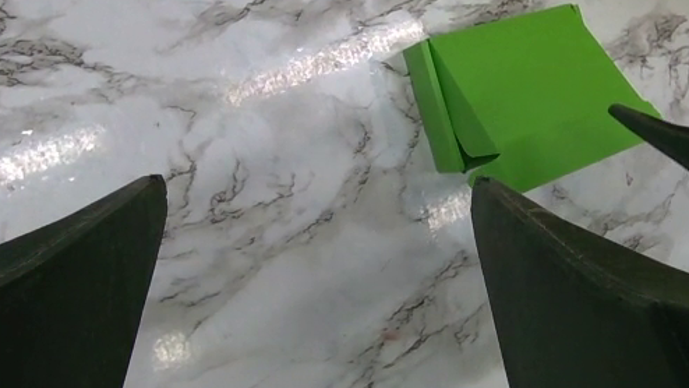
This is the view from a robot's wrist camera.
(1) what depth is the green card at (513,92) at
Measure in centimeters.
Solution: Roughly 31.4 cm
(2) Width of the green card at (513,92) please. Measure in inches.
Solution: Roughly 5.0 in
